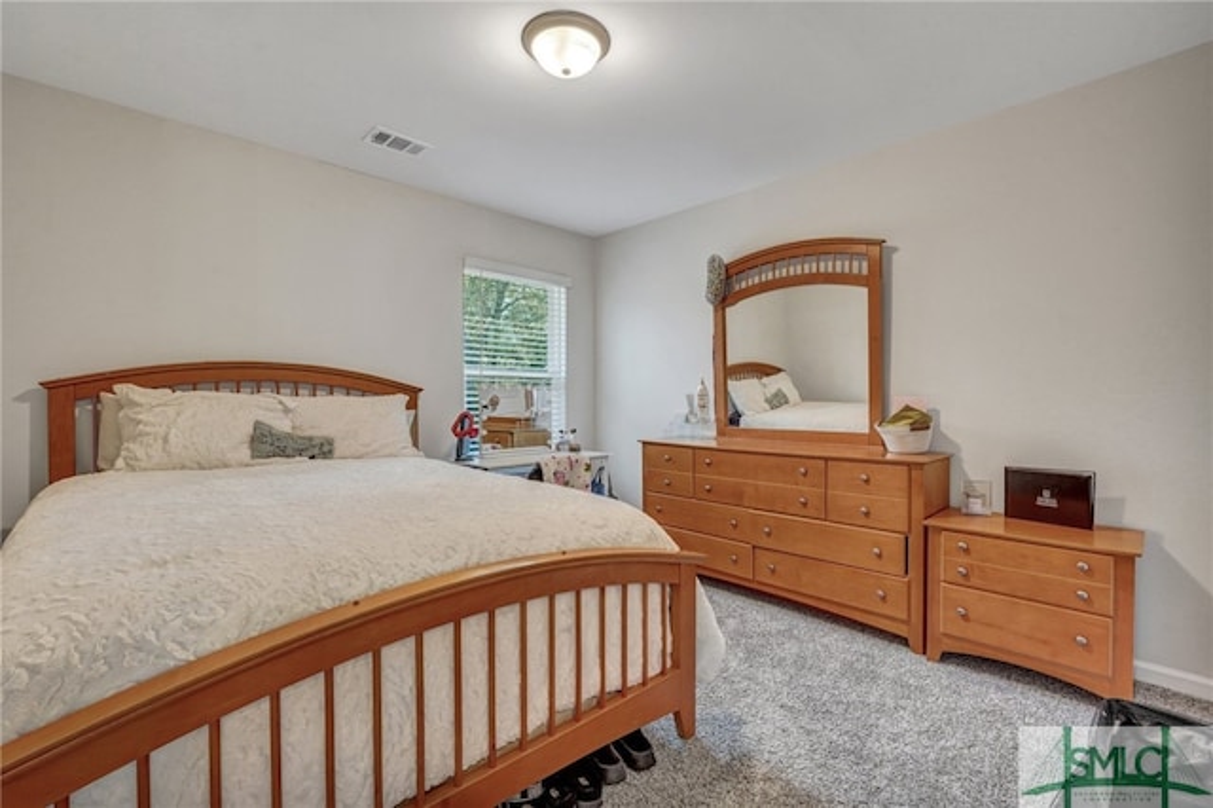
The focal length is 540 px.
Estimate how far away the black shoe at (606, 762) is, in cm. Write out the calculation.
Edge pixels: (600, 749), (619, 783)
Real span across the line of sight ≈ 11.2 cm
Span in pixels = √((619 − 600)² + (783 − 749)²) = 39 px
Depth = focal length × real span / span in pixels = 540 × 11.2 / 39 = 155.1 cm
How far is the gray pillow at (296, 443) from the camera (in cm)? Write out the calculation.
Edge pixels: (249, 440), (334, 440)
Real span across the line of sight ≈ 37.5 cm
Span in pixels = 334 − 249 = 85 px
Depth = focal length × real span / span in pixels = 540 × 37.5 / 85 = 238.2 cm
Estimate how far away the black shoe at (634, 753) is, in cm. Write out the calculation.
Edge pixels: (625, 735), (648, 770)
Real span across the line of sight ≈ 12.4 cm
Span in pixels = √((648 − 625)² + (770 − 735)²) = 42 px
Depth = focal length × real span / span in pixels = 540 × 12.4 / 42 = 159.4 cm
